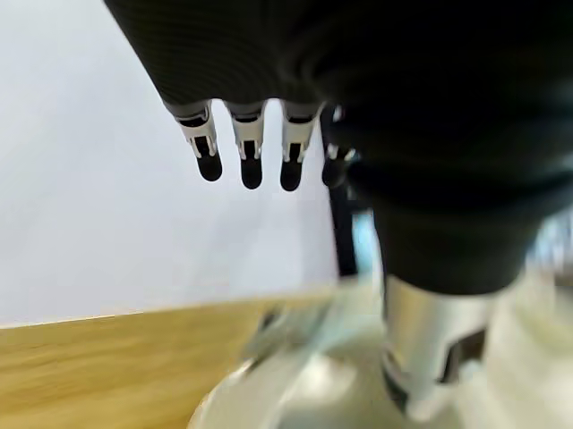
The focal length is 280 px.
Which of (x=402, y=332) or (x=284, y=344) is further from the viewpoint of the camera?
(x=284, y=344)

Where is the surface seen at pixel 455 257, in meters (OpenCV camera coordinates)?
(0.036, 0.006, 0.064)

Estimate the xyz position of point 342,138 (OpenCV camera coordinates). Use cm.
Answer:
(1.1, -2.2, 6.5)

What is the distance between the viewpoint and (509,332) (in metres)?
0.17

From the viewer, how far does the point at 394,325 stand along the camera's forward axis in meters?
0.10

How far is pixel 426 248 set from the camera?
6.5 cm

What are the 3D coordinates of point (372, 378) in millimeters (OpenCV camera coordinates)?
(41, 77, 146)

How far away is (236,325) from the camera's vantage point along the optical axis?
165 mm

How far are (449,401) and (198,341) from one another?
134mm

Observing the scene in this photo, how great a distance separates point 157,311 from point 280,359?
7.2 cm

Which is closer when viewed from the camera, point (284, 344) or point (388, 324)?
point (388, 324)

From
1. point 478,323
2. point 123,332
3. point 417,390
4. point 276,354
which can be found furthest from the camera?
point 276,354

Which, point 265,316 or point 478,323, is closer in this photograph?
point 478,323

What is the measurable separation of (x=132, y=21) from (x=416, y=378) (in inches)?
5.40

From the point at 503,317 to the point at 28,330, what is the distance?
252 mm

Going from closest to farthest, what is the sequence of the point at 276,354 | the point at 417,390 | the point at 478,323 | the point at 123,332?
the point at 478,323 → the point at 417,390 → the point at 123,332 → the point at 276,354

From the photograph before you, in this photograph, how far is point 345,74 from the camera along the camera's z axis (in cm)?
5.4

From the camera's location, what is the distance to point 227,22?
55mm

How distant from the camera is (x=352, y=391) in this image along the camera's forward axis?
14.4 centimetres

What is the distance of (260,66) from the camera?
6.5cm

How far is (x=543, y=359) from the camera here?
16.1 centimetres

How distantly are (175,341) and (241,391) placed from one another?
0.04m

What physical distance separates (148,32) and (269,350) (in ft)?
0.51
